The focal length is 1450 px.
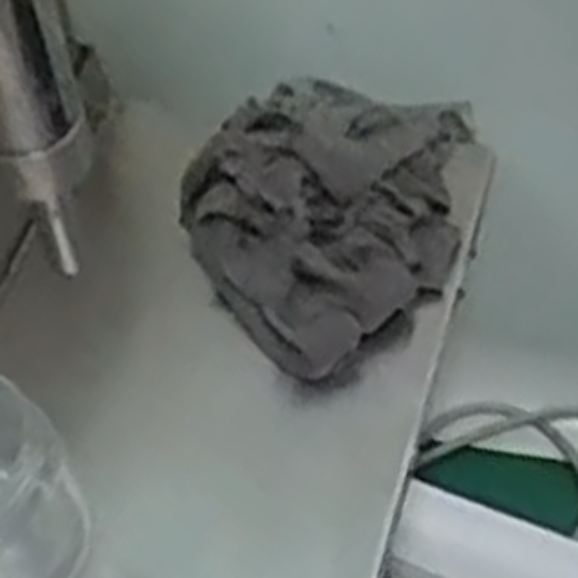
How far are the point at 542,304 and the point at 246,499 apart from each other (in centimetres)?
23.0

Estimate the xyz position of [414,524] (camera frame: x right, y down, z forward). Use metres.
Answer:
(0.065, 0.122, 0.743)

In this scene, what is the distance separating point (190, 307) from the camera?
24.53 inches

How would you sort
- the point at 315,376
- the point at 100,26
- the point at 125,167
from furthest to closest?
1. the point at 100,26
2. the point at 125,167
3. the point at 315,376

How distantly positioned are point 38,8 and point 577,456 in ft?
1.899

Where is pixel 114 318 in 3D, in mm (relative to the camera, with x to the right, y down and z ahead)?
(-75, 13, 630)

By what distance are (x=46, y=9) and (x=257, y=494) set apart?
1.168ft

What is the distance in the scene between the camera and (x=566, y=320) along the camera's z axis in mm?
803

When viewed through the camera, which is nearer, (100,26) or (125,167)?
(125,167)

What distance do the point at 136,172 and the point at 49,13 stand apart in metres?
0.261

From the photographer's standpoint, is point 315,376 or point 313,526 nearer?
point 315,376

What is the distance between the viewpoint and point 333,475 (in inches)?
25.39

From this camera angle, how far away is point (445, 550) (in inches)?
28.85

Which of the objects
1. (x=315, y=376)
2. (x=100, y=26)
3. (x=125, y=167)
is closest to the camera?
(x=315, y=376)

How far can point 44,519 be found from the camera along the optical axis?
48.5 centimetres

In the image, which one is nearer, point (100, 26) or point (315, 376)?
point (315, 376)

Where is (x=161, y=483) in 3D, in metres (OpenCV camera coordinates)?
(-0.058, 0.088, 0.656)

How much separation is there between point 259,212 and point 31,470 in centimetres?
12.7

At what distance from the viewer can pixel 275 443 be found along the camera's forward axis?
0.646 metres

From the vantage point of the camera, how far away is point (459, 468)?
86.3 centimetres

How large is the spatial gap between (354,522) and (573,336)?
0.718 ft

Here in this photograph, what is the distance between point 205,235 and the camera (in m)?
0.532

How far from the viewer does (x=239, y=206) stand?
1.728ft
